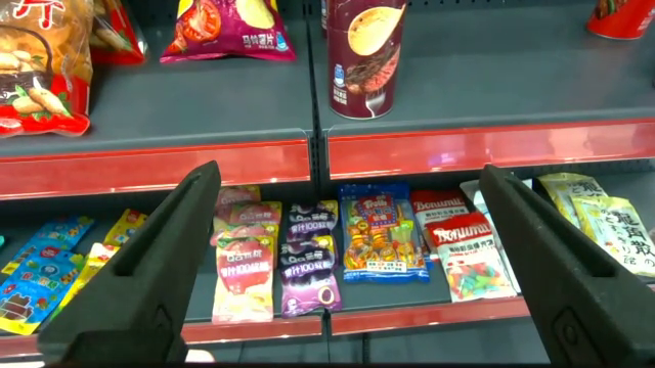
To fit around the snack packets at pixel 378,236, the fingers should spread 5.9 inches.
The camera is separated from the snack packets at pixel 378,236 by 26.8 inches.
